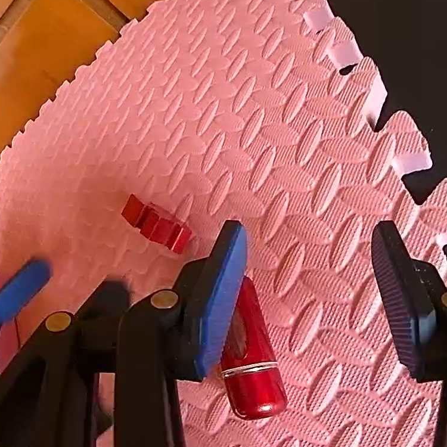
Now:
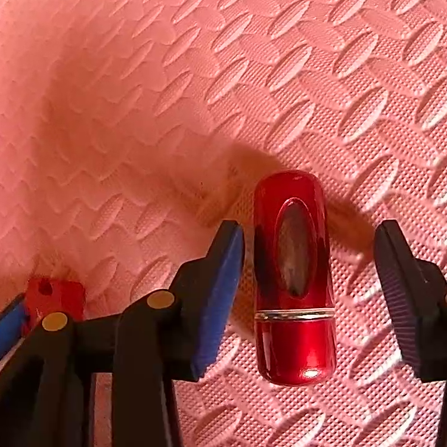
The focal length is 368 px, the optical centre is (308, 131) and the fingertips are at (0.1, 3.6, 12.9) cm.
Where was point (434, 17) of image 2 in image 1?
[315, 115]
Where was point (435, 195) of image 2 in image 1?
[335, 264]
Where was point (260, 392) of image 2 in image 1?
[252, 431]
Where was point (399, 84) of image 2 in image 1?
[295, 184]
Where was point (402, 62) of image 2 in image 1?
[295, 165]
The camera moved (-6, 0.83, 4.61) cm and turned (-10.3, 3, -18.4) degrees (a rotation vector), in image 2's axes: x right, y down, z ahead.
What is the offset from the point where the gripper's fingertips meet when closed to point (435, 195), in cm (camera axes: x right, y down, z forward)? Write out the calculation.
In image 1: (335, 264)
Lens distortion: small
Without the rotation = (335, 264) rotated by (10.3, -3, 18.4) degrees = (284, 193)
Disparity in x = 284 - 435 = -151 px
Pixels from centre = 284 - 308 = -24 px
Depth = (focal length · move right - pixels from centre · move ahead) / disparity = (368 · (-6) - (-24) · 4.61) / (-151) = (-2208 - (-110.64)) / (-151) = -2097.36 / (-151) = 13.9 cm
Right of the camera ≈ 5.1 cm
Down from the camera ≈ 2.5 cm
Offset = (right, down, depth) - fingertips = (5.1, 2.5, 13.9) - (0.1, 3.6, 12.9) = (5.0, -1.1, 1.0) cm
Between the fingers? maybe
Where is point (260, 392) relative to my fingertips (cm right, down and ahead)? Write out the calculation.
In image 1: (252, 431)
Lens distortion: too large to triangulate
Estimated depth ≈ 11.3 cm
Right of the camera ≈ -1.9 cm
Down from the camera ≈ 9.9 cm
Offset = (right, down, depth) - fingertips = (-1.9, 9.9, 11.3) - (0.1, 3.6, 12.9) = (-2.0, 6.3, -1.6) cm
Between the fingers? no
